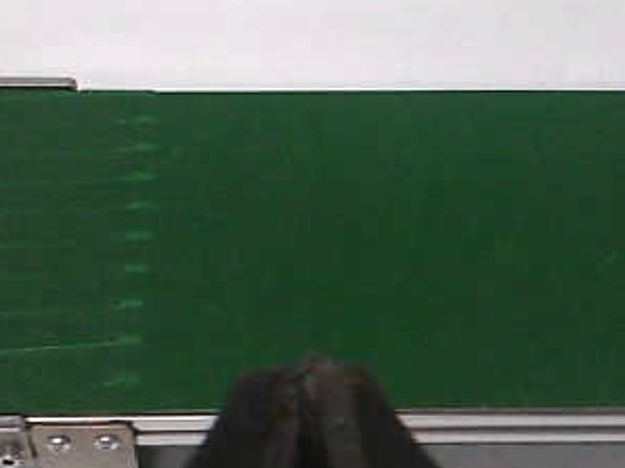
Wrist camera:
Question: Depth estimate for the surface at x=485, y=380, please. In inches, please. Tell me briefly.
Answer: 13.8 inches, roughly.

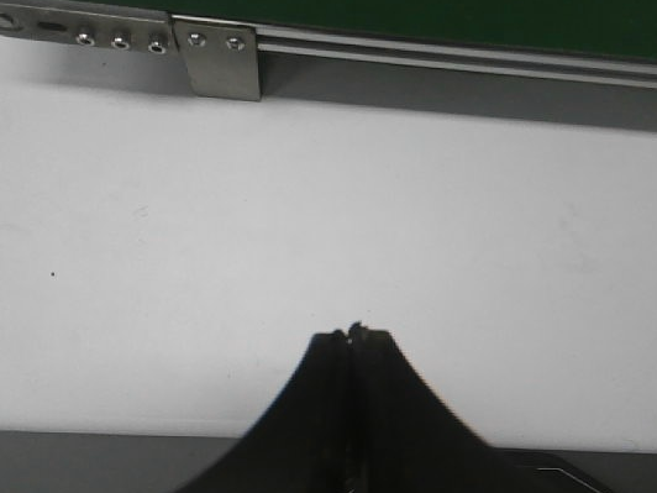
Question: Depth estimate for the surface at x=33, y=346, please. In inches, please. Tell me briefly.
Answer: 11.3 inches, roughly.

